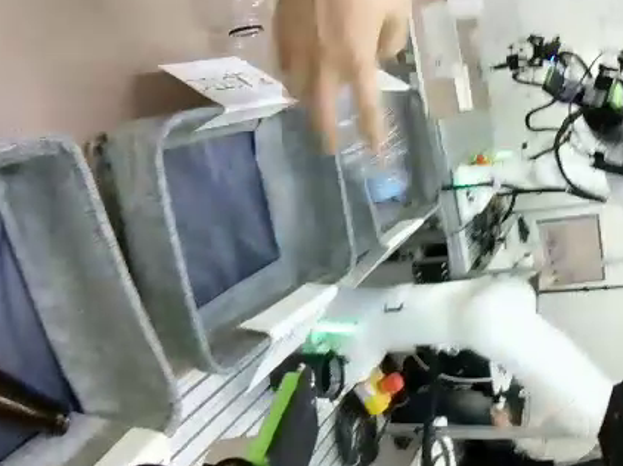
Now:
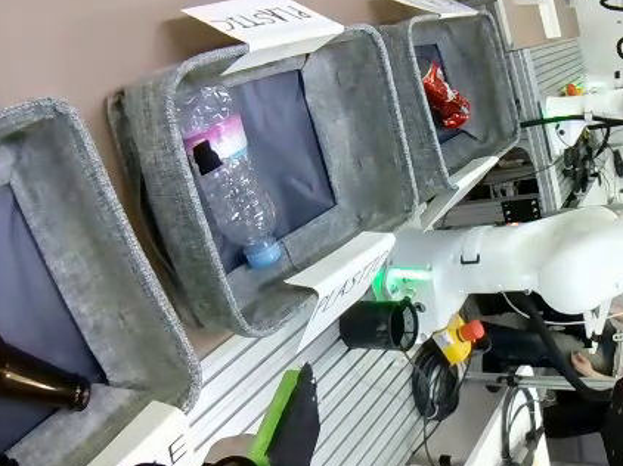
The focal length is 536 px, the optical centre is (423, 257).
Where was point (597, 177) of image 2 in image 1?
[502, 242]
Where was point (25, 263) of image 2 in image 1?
[9, 291]
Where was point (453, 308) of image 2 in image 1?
[374, 362]
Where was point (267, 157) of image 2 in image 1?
[221, 209]
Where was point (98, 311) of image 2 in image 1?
[77, 343]
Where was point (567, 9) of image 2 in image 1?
[480, 83]
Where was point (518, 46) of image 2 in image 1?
[435, 117]
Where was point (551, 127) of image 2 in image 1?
[462, 194]
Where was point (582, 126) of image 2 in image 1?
[491, 193]
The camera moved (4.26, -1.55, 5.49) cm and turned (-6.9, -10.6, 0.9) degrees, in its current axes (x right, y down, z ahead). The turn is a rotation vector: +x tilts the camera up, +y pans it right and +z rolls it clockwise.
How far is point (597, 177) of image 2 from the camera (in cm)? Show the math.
In image 1: (502, 242)
Lens distortion: too large to triangulate
Depth by eye: about 236.0 cm
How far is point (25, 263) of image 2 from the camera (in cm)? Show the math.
In image 1: (9, 291)
Lens distortion: too large to triangulate
Depth by eye: about 31.3 cm
